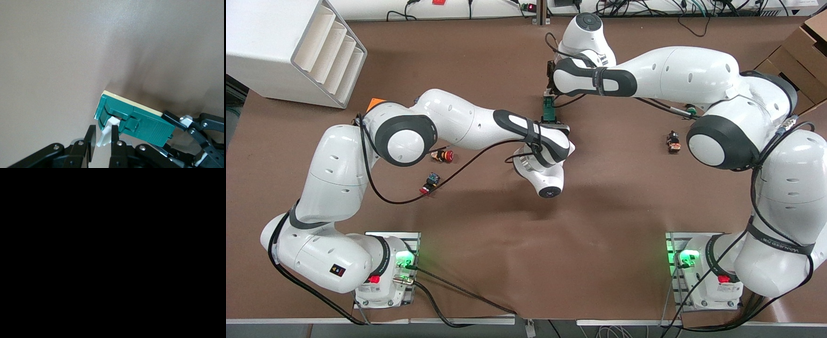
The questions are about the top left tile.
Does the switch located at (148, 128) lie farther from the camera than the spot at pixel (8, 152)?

No

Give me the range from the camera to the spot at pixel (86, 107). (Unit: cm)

23.8 cm

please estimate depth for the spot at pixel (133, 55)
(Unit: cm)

19.9 cm

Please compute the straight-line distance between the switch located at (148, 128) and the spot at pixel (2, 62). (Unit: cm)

26.9 cm

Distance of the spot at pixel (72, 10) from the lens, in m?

0.192 m

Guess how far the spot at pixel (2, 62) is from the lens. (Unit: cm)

23.6 cm

